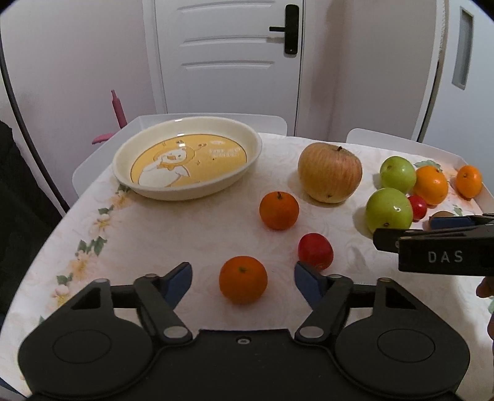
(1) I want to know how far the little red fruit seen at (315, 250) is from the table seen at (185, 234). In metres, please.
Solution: Approximately 0.12m
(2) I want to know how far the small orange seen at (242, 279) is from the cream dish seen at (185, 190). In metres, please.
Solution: Approximately 0.11m
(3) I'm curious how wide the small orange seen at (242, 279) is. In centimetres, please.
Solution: Approximately 4cm
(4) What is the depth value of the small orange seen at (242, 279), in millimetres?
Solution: Approximately 156mm
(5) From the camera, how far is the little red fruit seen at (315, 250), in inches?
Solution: Approximately 7in
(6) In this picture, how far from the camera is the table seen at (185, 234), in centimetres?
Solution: Approximately 22cm
